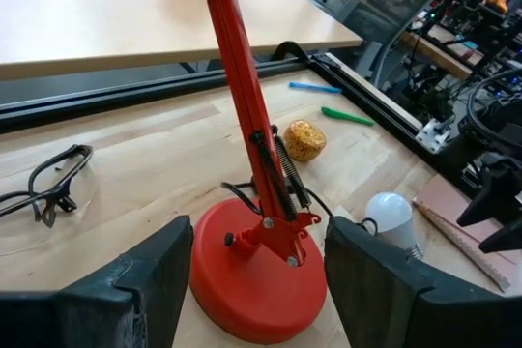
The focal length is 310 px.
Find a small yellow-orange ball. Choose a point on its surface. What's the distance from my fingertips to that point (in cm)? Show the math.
Where the fingertips would meet: pixel (259, 231), depth ≈ 11.0 cm
Small yellow-orange ball: pixel (304, 142), depth ≈ 46.1 cm
Forward = object depth − fingertip depth = 46.1 − 11.0 = 35.1 cm
Right of the fingertips ≈ 10.0 cm
Down from the fingertips ≈ -6.9 cm
Total distance = √(forward² + right² + down²) = √(35.1² + 10.0² + (-6.9)²) = 37.1 cm
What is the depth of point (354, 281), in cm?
8.1
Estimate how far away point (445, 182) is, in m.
0.599
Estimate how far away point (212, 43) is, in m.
0.702
